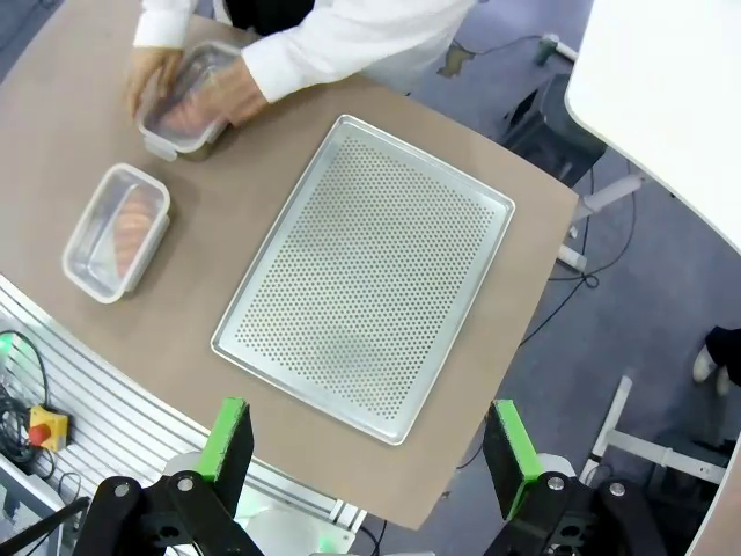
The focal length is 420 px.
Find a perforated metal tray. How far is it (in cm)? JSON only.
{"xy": [345, 313], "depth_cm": 59.1}
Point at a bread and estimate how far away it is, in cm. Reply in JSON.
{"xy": [134, 219], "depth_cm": 54.7}
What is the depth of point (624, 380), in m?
1.49
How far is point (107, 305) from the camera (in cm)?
56.7
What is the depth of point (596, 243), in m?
1.56
